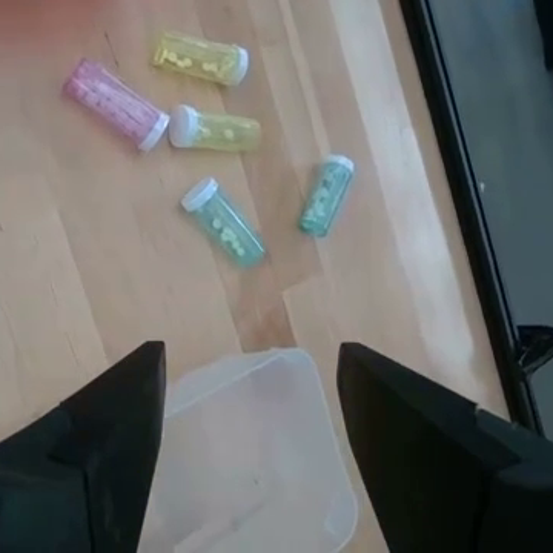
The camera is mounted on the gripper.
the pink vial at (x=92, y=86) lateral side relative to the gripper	left
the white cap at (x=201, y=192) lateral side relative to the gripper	left
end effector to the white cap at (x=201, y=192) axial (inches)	8.6
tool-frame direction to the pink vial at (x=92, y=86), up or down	up
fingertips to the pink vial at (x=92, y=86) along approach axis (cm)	21.7
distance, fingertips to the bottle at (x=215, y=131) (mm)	247
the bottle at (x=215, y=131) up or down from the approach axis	up
